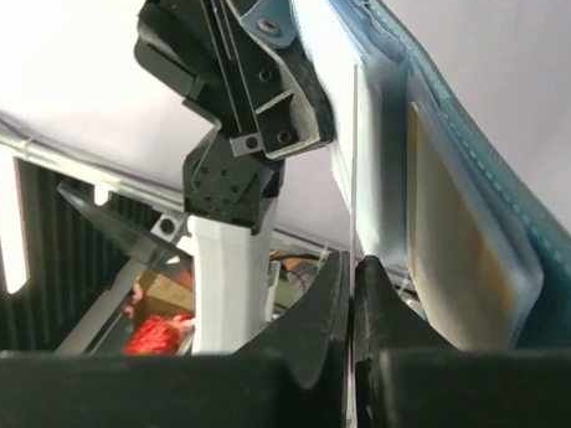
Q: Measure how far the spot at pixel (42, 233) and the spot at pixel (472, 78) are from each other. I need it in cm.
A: About 354.5 cm.
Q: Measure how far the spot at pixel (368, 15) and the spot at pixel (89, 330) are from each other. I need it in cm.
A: About 466.3 cm.
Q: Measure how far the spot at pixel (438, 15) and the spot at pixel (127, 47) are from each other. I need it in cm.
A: About 40.7 cm.
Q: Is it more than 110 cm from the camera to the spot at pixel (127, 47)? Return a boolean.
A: False
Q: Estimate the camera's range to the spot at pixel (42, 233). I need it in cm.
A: About 368.6 cm.
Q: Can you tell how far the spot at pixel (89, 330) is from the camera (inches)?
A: About 174.8 in.
